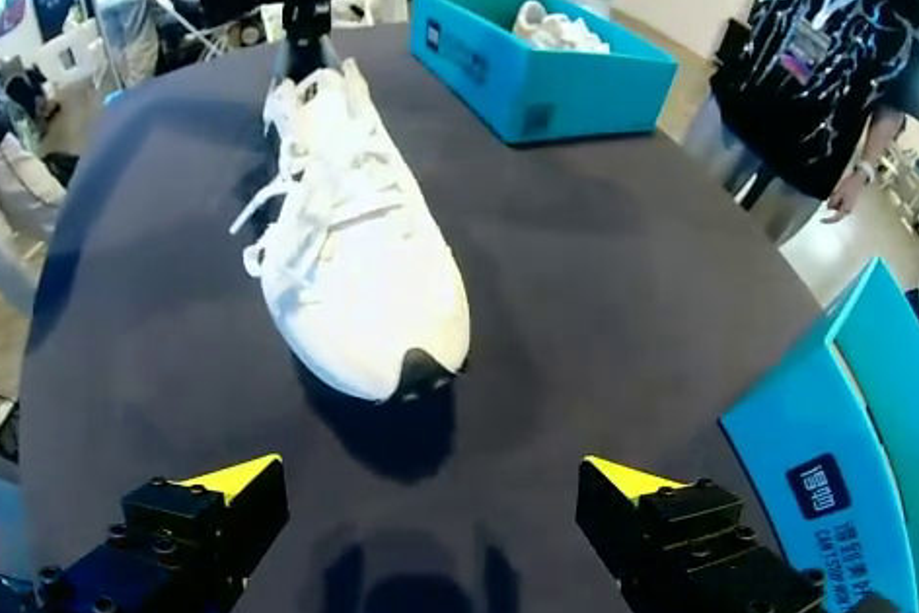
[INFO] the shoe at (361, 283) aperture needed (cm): 9.5
